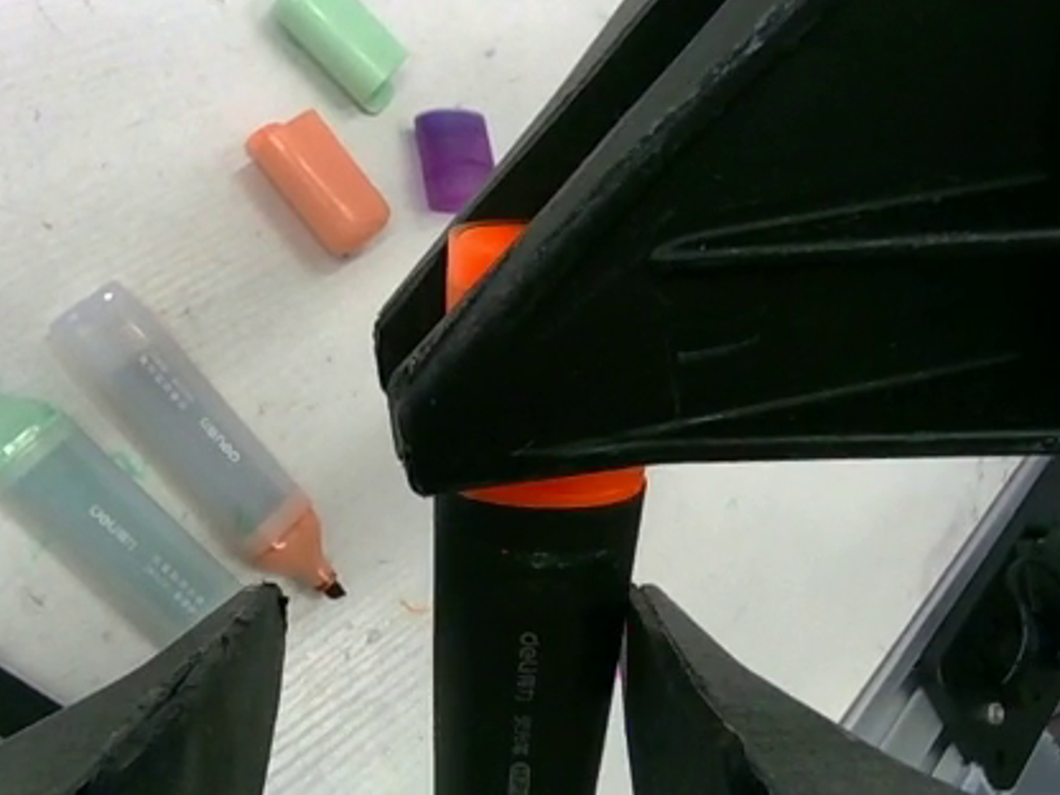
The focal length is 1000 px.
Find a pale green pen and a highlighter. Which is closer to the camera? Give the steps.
Pale green pen: pixel (31, 454), depth ~ 23.4 cm
Highlighter: pixel (536, 556), depth ~ 12.3 cm
Comparison: 12.3 < 23.4
Closer: highlighter
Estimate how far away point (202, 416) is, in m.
0.258
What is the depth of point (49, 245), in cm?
25.8
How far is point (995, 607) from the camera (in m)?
0.438
